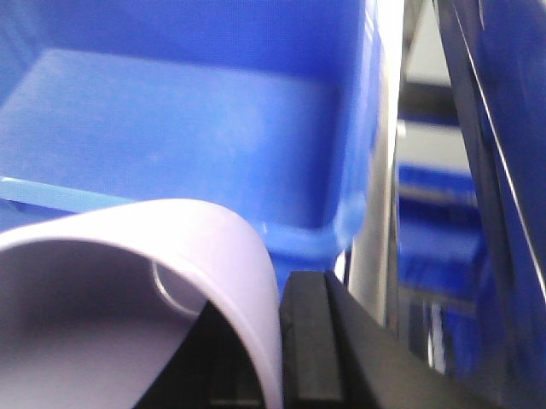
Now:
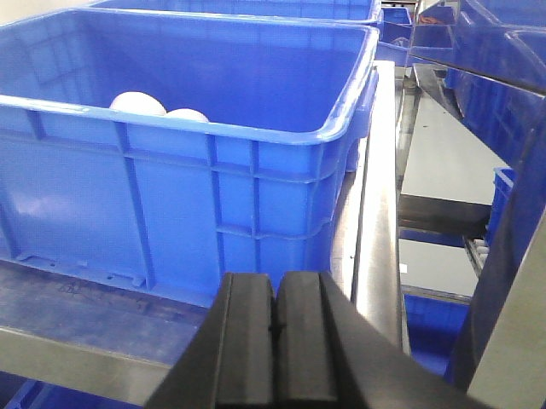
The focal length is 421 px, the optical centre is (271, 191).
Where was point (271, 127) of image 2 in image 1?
[263, 61]
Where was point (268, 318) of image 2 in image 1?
on the gripper
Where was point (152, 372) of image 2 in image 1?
hidden
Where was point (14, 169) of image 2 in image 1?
out of view
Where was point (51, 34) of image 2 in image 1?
out of view
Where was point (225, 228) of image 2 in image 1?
hidden
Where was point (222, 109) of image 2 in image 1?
[206, 41]
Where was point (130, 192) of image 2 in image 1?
hidden
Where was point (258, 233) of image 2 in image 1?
hidden
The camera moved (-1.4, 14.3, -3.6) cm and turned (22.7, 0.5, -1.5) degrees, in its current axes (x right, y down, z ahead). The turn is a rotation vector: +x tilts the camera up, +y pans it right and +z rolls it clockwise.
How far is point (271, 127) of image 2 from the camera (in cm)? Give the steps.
In image 1: (263, 61)
Lens distortion: small
With the camera's turn undone = (263, 61) rotated by (-22.7, -0.5, 1.5) degrees = (261, 232)
Shift in y = 232 − 127 = 105 px
Pixels from centre = 232 − 191 = 41 px
Depth = (focal length × move down − pixels from centre × move ahead) / shift = (421 × 14.3 − 41 × (-3.6)) / 105 = (6020.3 − (-147.6)) / 105 = 6167.9 / 105 = 58.7 cm
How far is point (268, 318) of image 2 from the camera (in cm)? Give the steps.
In image 1: it moves with the camera, so can't triangulate
Estimated depth ≈ 9.3 cm
